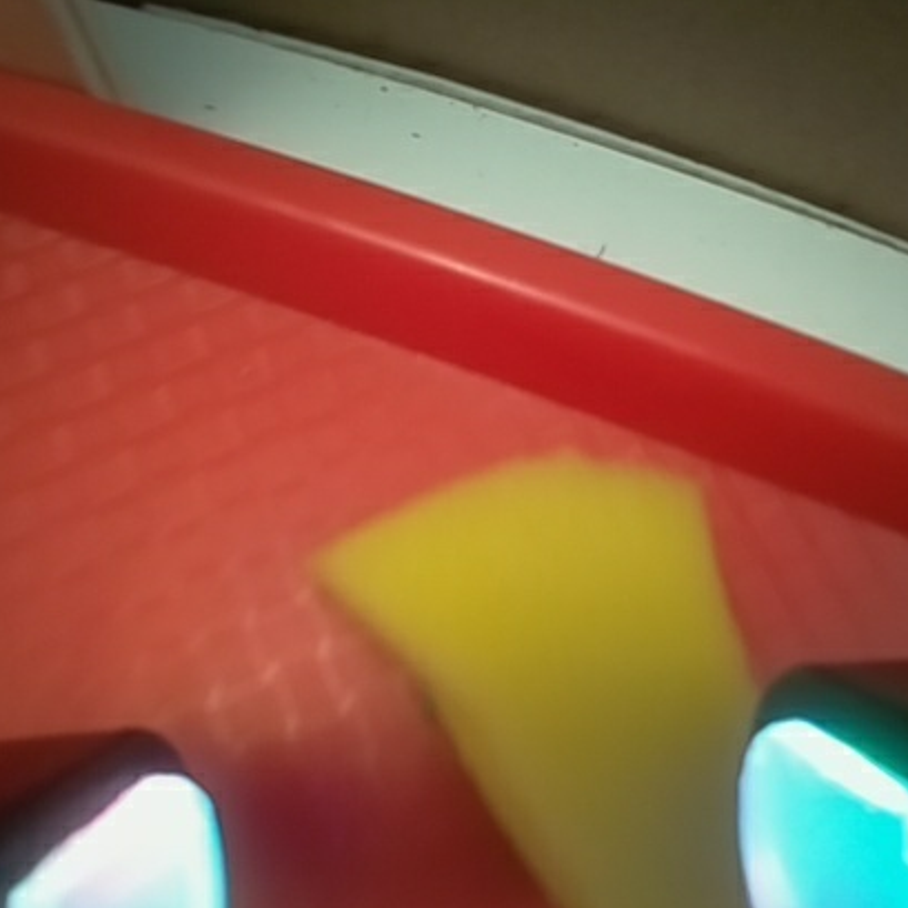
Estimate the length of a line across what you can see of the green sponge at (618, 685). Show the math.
Real size: about 4.6 cm
Opposite edges: (478, 787), (730, 605)
Size in pixels = sqrt((730 - 478)^2 + (787 - 605)^2) = 311 px
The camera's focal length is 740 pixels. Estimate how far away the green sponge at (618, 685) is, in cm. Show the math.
Depth = focal length * real size / size in pixels = 740 * 4.6 / 311 = 10.9 cm
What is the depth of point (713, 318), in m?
0.105
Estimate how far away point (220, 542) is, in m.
0.107
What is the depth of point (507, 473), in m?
0.114
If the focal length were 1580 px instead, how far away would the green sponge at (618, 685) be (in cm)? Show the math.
Depth = focal length * real size / size in pixels = 1580 * 4.6 / 311 = 23.4 cm
